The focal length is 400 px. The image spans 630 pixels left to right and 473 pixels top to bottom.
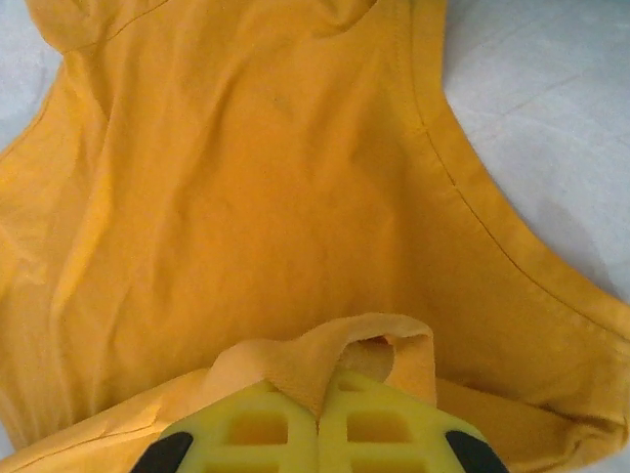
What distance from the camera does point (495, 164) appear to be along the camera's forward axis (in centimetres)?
20.0

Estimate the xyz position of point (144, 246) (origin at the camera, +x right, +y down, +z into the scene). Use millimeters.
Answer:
(-134, 8, 315)

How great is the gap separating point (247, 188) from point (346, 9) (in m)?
0.12

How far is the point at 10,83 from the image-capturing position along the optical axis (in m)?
0.36

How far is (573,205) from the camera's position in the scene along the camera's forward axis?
188mm

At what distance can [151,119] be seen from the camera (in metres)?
0.29

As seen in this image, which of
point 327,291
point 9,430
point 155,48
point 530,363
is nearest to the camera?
point 530,363

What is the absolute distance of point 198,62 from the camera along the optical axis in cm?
26.2

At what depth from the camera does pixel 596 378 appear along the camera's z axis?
19.4 cm

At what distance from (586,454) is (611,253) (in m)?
0.10

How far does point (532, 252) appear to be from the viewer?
19.9cm

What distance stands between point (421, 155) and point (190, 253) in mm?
175

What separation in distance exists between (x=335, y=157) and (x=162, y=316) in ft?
0.63

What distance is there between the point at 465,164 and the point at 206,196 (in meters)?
0.17

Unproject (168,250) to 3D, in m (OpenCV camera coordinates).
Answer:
(-0.110, 0.010, 0.301)

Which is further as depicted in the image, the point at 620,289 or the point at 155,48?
the point at 155,48

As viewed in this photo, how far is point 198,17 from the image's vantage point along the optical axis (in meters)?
0.26

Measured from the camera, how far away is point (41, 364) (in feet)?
1.39

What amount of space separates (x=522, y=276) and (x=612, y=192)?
5.4 cm

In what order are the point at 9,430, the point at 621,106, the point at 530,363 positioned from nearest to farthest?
1. the point at 621,106
2. the point at 530,363
3. the point at 9,430

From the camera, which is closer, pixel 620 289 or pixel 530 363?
pixel 620 289

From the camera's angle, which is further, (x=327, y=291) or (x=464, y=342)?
(x=327, y=291)

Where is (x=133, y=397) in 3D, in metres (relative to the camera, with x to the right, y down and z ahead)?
(-0.143, 0.127, 0.314)
